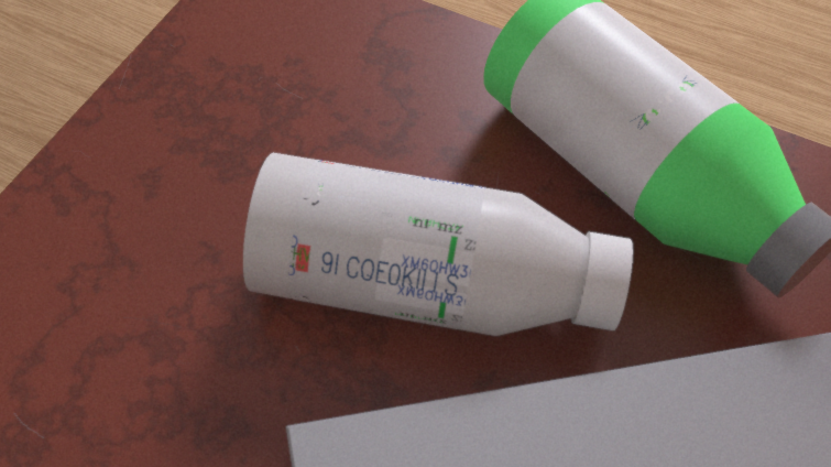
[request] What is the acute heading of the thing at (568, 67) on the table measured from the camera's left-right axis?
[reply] about 50°
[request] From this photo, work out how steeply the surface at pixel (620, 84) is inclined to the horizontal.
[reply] about 26°
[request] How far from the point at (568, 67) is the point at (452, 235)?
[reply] about 8.3 cm
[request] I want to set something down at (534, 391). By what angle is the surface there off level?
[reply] about 1°
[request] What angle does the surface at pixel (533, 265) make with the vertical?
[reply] about 52°
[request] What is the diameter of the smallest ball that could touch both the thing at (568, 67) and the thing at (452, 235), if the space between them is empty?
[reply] about 1.6 cm
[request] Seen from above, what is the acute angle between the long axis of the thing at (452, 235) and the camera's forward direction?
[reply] about 84°
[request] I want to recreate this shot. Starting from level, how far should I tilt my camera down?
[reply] about 55°
